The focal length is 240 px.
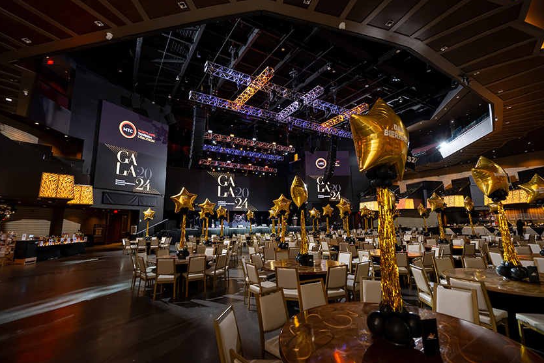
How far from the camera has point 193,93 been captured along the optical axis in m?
11.4

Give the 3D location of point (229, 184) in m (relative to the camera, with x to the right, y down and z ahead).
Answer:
(-3.86, 0.24, 21.17)

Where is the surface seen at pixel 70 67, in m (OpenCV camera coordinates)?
(-9.74, -5.50, 11.43)

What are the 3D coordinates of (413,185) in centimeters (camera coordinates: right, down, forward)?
(1218, 34, 2014)

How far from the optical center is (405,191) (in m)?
20.7

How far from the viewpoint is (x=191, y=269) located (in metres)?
5.21

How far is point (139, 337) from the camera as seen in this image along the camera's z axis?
324 cm

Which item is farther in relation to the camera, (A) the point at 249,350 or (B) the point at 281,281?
(B) the point at 281,281

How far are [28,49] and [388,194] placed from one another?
279 inches

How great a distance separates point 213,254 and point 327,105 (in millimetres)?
9841

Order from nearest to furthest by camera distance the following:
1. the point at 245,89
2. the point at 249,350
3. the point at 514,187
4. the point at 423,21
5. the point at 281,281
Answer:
the point at 249,350 < the point at 281,281 < the point at 423,21 < the point at 245,89 < the point at 514,187

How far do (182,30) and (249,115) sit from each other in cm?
531

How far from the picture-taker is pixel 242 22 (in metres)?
8.90

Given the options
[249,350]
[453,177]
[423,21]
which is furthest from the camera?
[453,177]

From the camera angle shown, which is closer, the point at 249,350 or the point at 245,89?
the point at 249,350

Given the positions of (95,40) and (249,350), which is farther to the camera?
(95,40)

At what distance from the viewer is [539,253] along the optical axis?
217 inches

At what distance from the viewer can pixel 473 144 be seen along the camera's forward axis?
39.0 feet

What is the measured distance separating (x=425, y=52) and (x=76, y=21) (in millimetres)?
7113

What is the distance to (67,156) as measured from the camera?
1278cm

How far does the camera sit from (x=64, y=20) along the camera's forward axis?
4149 mm

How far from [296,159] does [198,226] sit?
11.2m

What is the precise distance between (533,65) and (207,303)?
9092 mm
